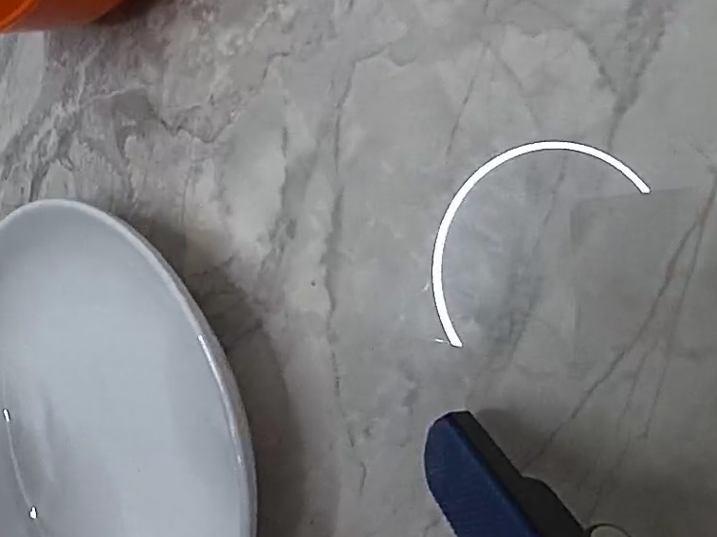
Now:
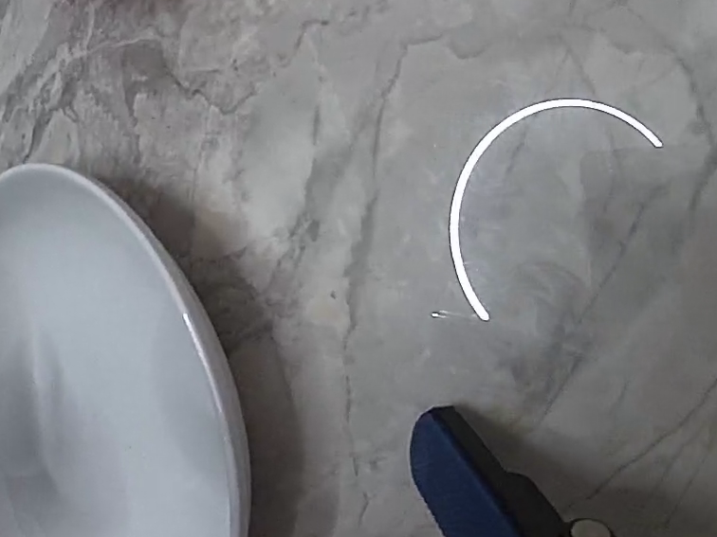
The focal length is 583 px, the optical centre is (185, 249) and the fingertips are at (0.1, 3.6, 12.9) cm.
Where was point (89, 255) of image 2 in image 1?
[94, 281]
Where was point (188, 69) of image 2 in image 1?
[171, 109]
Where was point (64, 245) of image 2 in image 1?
[69, 276]
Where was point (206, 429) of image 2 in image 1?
[212, 428]
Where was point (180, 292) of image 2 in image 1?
[184, 298]
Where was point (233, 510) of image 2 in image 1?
[243, 502]
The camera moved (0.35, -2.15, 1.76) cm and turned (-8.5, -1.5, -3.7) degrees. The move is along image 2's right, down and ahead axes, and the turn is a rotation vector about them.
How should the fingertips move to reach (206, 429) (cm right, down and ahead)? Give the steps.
Same point in image 1: (212, 428)
Lens distortion: small
With the camera's turn undone = (212, 428) rotated by (8.5, 1.5, 3.7) degrees = (218, 339)
Shift in y = 339 - 429 = -90 px
Pixels from centre = 339 - 249 = 90 px
Depth = (focal length · move down - pixels from centre · move ahead) / shift = (583 · (-2.15) - 90 · 1.76) / (-90) = (-1253.45 - 158.4) / (-90) = -1411.85 / (-90) = 15.7 cm
Right of the camera ≈ 0.6 cm
Down from the camera ≈ 5.0 cm
Offset = (right, down, depth) - fingertips = (0.6, 5.0, 15.7) - (0.1, 3.6, 12.9) = (0.5, 1.4, 2.8) cm
Between the fingers? no
